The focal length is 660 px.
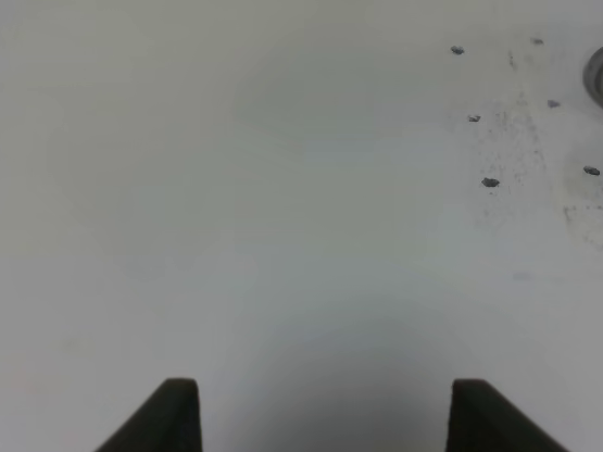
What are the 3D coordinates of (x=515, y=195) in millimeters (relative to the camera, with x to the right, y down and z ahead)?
(144, -21, 444)

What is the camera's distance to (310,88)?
1.683ft

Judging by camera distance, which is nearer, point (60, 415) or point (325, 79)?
point (60, 415)

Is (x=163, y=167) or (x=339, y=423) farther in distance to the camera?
(x=163, y=167)

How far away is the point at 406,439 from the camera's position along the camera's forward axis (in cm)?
34.8

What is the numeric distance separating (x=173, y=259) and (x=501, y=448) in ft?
1.133

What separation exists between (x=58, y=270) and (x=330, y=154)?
19.8 cm

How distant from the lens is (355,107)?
500 mm

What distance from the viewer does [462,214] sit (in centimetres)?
43.6

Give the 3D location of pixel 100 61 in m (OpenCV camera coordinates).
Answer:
(-0.161, -0.132, 0.538)

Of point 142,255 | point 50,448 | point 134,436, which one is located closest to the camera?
point 134,436

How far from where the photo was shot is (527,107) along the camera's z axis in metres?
0.495

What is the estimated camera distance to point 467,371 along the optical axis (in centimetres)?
37.0

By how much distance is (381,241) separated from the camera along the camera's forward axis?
42.5cm

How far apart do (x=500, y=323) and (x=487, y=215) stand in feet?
0.263

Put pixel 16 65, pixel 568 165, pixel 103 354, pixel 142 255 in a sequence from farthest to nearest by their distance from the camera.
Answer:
1. pixel 16 65
2. pixel 568 165
3. pixel 142 255
4. pixel 103 354

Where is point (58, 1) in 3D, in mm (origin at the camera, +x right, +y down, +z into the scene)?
(-212, -195, 588)

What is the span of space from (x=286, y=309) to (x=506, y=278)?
0.449 ft

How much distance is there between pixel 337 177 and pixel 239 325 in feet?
0.426

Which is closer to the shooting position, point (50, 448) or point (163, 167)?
point (50, 448)

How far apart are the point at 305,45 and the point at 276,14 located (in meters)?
0.048

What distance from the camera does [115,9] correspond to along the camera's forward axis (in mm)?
579

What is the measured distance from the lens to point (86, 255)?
0.425 meters
